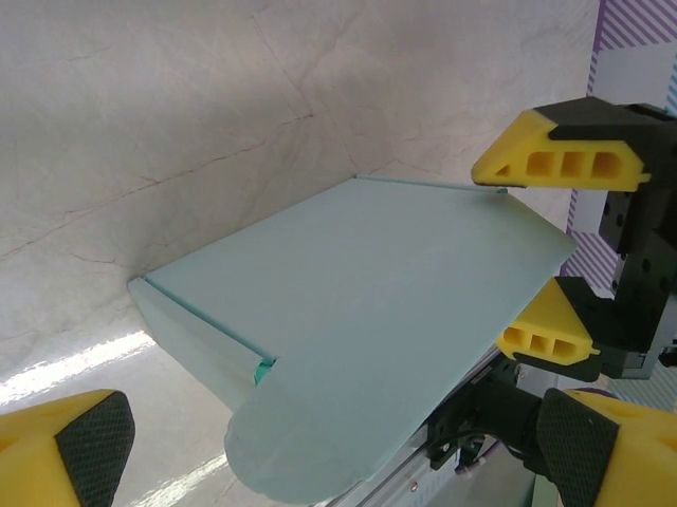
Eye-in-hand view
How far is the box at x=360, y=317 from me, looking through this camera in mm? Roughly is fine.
Depth: 133 mm.
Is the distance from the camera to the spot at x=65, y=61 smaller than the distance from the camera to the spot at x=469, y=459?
Yes
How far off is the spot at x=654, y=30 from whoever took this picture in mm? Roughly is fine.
I'd say 530 mm.
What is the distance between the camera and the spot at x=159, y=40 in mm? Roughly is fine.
Close to 172 mm.
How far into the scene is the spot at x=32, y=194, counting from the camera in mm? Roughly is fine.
It's about 153 mm away.
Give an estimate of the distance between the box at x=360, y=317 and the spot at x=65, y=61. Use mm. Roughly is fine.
142 mm or so.
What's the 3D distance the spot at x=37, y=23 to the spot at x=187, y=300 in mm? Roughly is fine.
Estimated: 111 mm.
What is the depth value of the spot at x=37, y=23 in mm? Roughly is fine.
About 144 mm from the camera.
